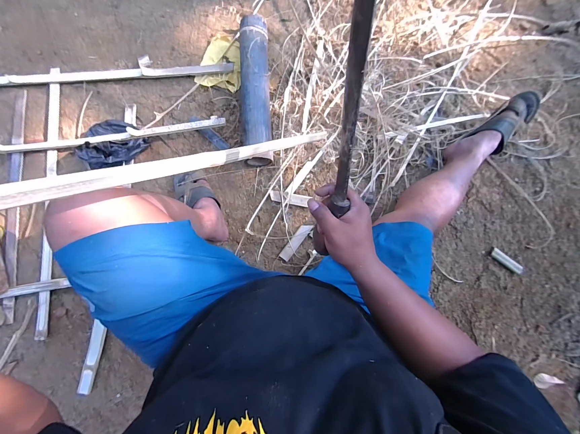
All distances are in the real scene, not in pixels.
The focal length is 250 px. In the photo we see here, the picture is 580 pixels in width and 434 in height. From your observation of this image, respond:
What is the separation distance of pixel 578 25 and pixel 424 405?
1.521 m

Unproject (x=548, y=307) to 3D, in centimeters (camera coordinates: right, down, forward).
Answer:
(85.9, 30.2, 84.7)

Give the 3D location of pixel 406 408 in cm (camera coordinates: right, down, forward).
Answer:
(9.0, 14.9, 19.7)

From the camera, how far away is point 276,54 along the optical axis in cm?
89.8

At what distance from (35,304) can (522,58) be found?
6.104 ft

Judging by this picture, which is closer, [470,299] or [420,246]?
[420,246]

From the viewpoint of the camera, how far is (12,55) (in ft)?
2.979

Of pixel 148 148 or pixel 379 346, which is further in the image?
pixel 148 148

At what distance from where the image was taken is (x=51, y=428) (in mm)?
242

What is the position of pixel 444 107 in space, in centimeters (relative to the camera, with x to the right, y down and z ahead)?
(51.8, -36.8, 85.3)

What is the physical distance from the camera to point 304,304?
1.059 ft

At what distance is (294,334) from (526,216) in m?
0.970

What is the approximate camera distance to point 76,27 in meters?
0.932

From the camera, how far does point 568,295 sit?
33.31 inches

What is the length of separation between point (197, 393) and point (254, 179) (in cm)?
70.1

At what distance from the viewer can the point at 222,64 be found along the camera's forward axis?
0.889 meters

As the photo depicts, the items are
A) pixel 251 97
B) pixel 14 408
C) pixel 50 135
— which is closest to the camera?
pixel 14 408

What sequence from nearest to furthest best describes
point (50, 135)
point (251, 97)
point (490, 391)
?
point (490, 391) < point (251, 97) < point (50, 135)

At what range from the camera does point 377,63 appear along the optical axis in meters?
0.891

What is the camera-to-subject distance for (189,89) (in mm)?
901

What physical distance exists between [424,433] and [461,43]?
1.179m

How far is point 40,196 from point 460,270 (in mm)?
994

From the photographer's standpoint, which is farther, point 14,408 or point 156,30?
point 156,30
